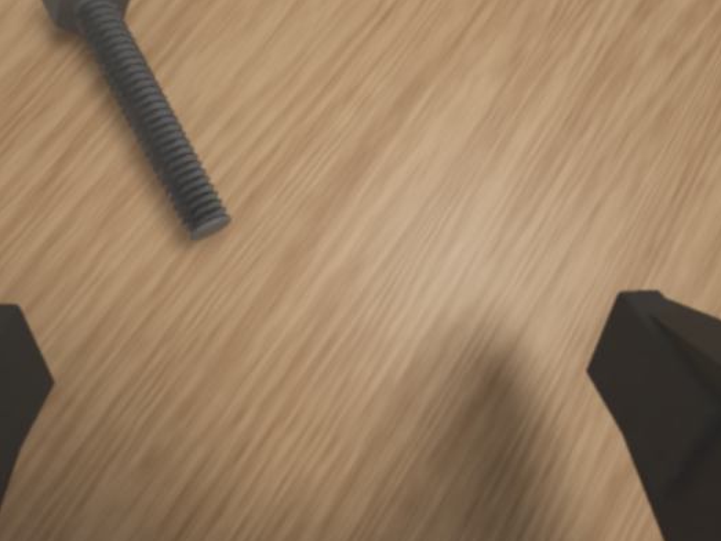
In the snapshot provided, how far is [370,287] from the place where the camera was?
11.7cm

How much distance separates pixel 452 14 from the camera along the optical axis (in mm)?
129

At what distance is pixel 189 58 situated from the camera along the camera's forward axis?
11.5 cm

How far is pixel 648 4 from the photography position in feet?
0.46

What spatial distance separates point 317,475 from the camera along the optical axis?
0.360ft

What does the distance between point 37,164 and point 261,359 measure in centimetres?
6.6

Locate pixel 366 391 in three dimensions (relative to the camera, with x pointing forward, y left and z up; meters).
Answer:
(0.114, -0.001, -0.026)

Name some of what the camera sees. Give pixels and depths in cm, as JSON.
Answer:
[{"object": "bolt", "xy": [95, 10], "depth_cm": 10.0}]

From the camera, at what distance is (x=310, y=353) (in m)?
0.11

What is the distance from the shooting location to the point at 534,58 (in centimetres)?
13.2

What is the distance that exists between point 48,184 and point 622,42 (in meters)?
0.15

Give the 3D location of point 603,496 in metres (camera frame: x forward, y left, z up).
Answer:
(0.121, -0.053, -0.050)

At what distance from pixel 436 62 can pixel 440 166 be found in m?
0.03

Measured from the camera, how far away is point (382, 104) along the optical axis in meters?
0.12

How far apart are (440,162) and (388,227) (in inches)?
0.84
